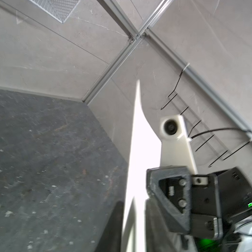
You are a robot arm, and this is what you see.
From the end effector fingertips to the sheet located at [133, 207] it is 0.007m.
